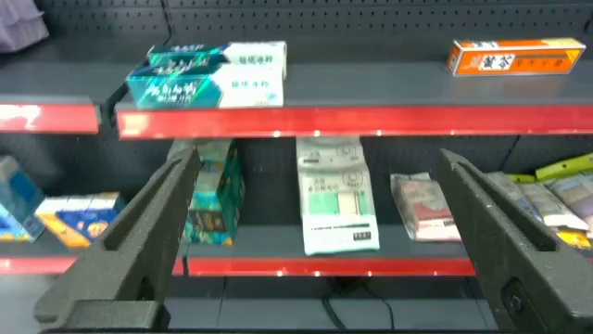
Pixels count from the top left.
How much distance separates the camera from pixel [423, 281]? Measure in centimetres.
The depth is 106 cm.
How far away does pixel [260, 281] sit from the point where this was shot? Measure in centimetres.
106 cm.
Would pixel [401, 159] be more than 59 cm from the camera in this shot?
Yes.
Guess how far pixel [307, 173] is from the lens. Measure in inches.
About 30 in.
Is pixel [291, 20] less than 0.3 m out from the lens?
No.
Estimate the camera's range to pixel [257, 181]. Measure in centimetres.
I'd say 88 cm.
